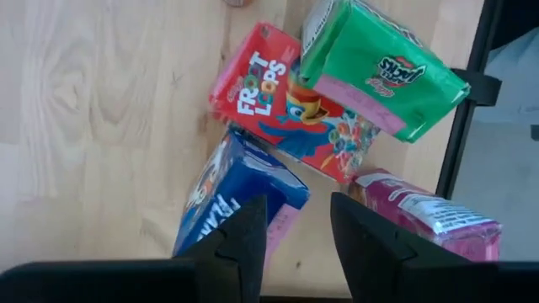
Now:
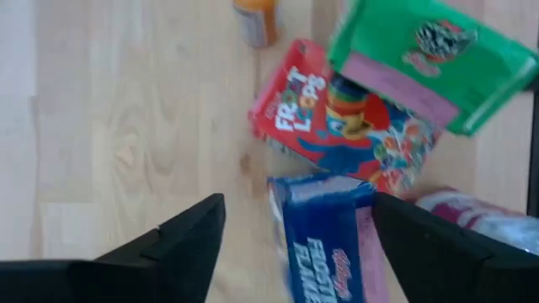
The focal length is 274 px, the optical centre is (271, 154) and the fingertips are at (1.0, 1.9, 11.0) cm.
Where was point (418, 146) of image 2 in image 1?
[366, 131]
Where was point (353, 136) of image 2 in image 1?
[310, 122]
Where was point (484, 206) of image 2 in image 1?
[409, 187]
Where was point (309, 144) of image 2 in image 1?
[269, 128]
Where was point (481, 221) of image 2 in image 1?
[406, 197]
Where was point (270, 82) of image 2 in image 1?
[233, 64]
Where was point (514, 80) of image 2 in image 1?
[447, 104]
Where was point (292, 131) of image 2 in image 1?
[253, 115]
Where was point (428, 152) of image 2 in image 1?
[374, 136]
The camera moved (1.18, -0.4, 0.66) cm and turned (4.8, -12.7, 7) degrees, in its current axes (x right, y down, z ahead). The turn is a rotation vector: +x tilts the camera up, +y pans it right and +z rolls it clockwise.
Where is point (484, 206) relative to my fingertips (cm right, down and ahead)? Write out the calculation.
In image 1: (409, 187)
Lens distortion: small, but the shift is too small to rely on once the turn is undone
Depth: about 16.3 cm
Right of the camera: about 12.9 cm
Down from the camera: about 3.1 cm
From the fingertips = (right, down, depth) - fingertips = (12.9, 3.1, 16.3) - (1.0, 1.9, 11.0) = (11.9, 1.2, 5.3) cm
Between the fingers? no
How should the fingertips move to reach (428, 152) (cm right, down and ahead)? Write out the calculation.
In image 1: (374, 136)
Lens distortion: small, but the shift is too small to rely on once the turn is undone
Depth: about 18.1 cm
Right of the camera = (x - centre x) * depth / focal length = (428 - 271) * 18.1 / 274 = 10.4 cm
Down from the camera = (y - centre y) * depth / focal length = (152 - 154) * 18.1 / 274 = -0.1 cm
From the fingertips = (right, down, depth) - fingertips = (10.4, -0.1, 18.1) - (1.0, 1.9, 11.0) = (9.4, -2.0, 7.1) cm
Between the fingers? no
